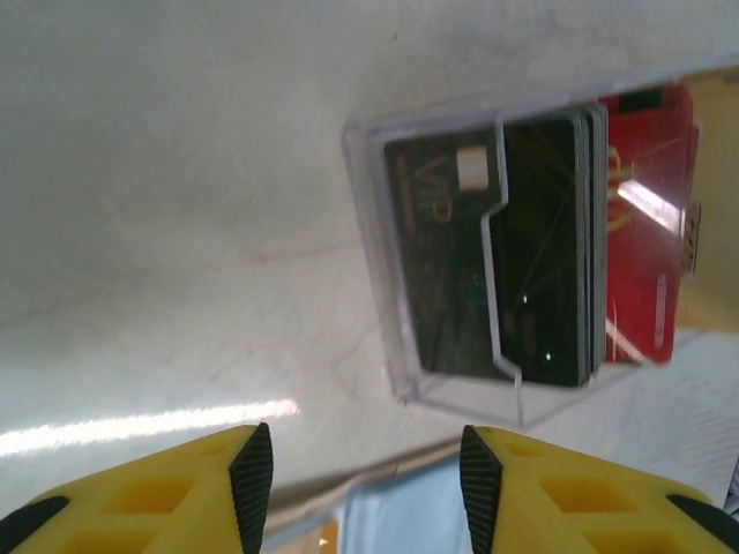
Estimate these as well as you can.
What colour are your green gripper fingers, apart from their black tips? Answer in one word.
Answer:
Yellow
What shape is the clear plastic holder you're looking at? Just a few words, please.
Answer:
Rectangular, like a shallow box
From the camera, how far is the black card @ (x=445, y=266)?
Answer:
142 mm
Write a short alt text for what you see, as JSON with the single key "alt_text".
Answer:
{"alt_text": "A clear plastic holder of cards on a pale surface, seen between a gripper's two fingers"}
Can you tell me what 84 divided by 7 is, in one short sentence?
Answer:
84 divided by 7 is 12.
